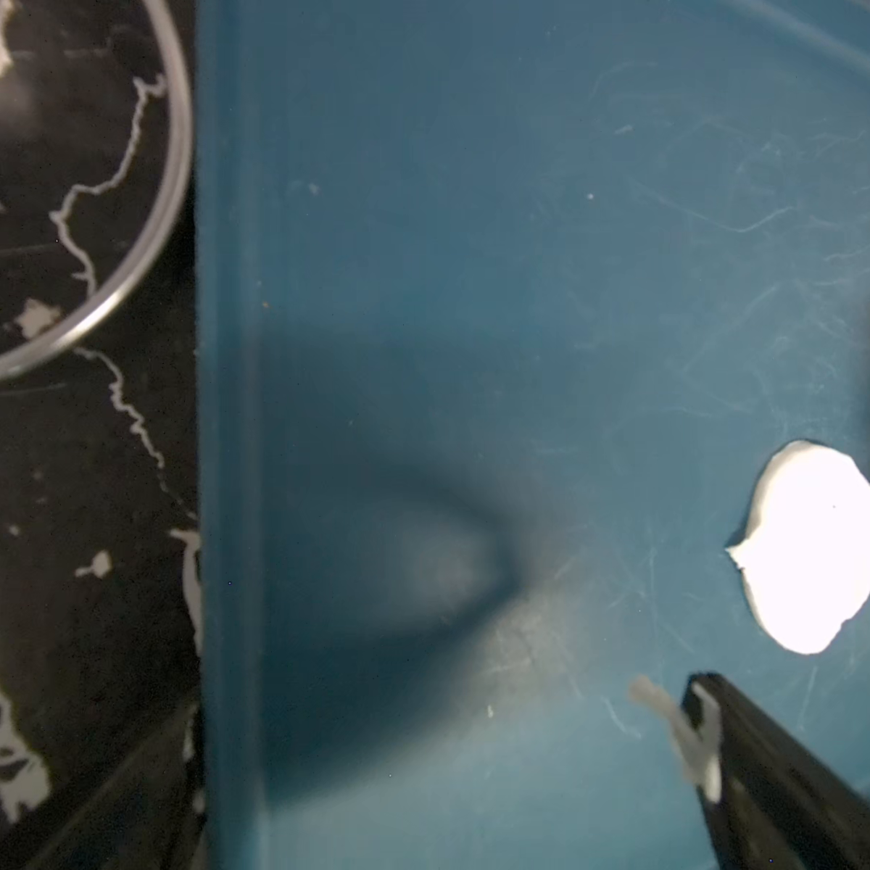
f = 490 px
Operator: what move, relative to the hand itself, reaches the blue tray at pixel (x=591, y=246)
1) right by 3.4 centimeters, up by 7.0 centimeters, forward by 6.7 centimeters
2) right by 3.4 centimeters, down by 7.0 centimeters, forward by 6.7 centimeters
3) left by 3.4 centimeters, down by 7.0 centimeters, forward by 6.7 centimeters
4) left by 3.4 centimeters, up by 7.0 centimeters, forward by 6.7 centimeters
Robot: 1
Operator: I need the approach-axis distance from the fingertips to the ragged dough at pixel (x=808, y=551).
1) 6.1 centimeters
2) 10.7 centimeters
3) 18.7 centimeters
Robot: 1
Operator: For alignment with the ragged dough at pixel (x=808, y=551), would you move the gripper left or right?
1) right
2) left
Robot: 1
